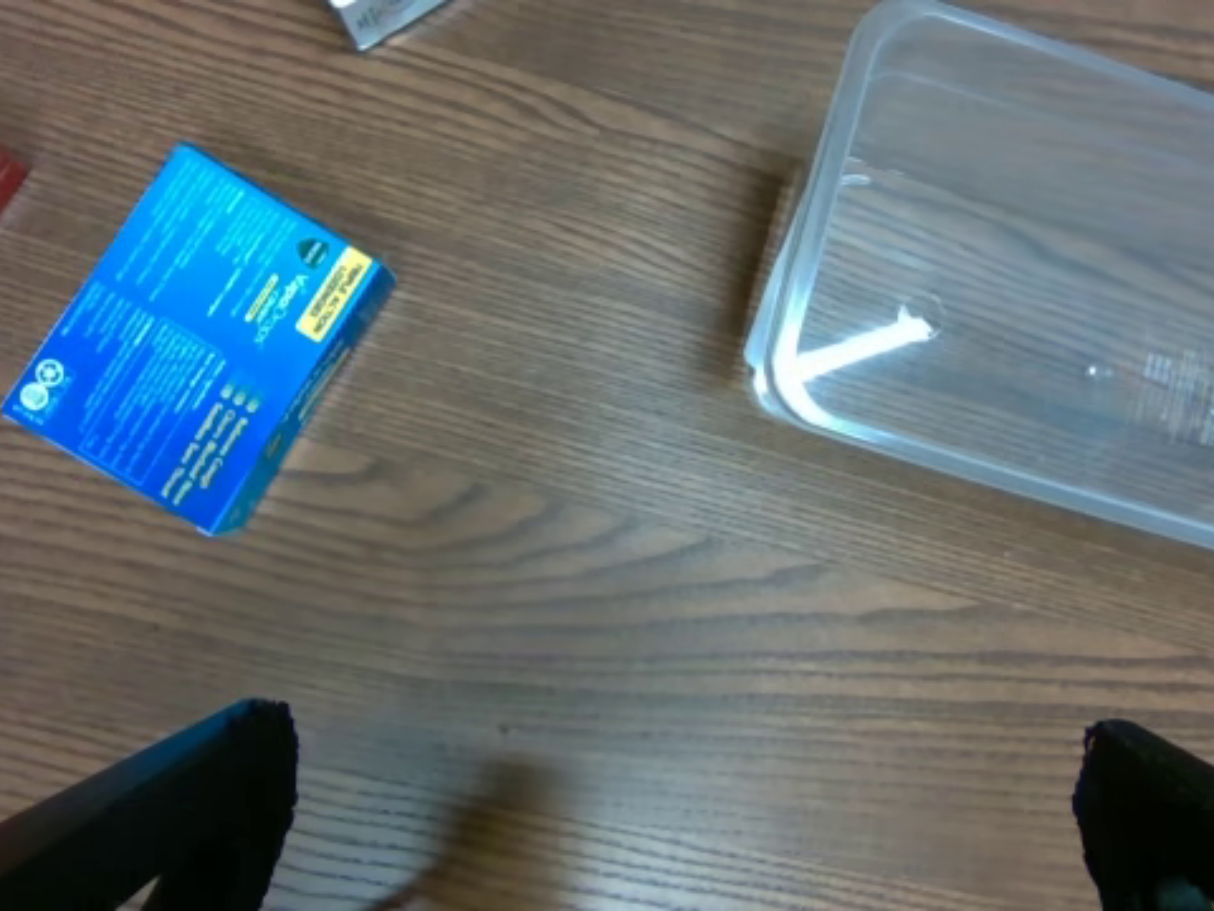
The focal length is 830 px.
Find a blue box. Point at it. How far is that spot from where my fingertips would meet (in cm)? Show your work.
Where the fingertips would meet: pixel (674, 749), depth ≈ 9.5 cm
Blue box: pixel (221, 312), depth ≈ 28.1 cm
Ahead = object depth - fingertip depth = 28.1 - 9.5 = 18.6 cm
Right of the fingertips ≈ -15.8 cm
Down from the fingertips ≈ -8.4 cm
Distance = √(ahead² + right² + down²) = √(18.6² + (-15.8)² + (-8.4)²) = 25.8 cm
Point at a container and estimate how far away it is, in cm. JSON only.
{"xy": [1088, 254], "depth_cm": 35.1}
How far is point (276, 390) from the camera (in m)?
0.28
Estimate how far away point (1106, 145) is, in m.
0.35
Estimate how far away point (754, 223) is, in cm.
33.3
